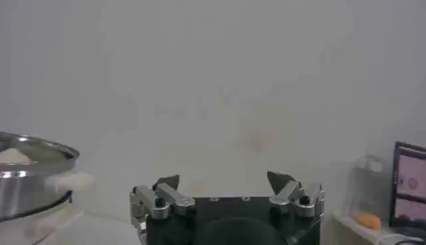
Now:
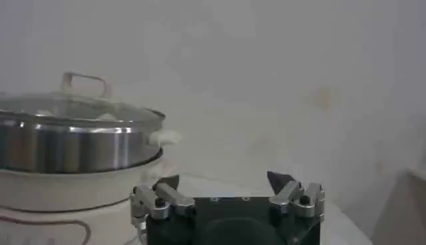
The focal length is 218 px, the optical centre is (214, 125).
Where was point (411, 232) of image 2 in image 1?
out of view
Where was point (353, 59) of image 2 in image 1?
[282, 108]
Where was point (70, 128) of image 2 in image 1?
out of view
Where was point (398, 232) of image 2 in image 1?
out of view
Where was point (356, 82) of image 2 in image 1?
[286, 130]
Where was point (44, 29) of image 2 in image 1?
out of view
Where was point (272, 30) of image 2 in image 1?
[211, 75]
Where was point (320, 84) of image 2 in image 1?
[254, 129]
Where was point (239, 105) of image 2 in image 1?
[176, 145]
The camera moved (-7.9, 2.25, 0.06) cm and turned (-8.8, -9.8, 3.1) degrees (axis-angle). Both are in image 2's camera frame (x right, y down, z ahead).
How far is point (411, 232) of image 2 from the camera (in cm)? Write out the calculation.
In image 1: out of view, so can't triangulate
Depth: about 67.8 cm
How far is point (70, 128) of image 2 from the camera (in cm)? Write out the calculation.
In image 1: out of view, so can't triangulate
Depth: about 27.5 cm
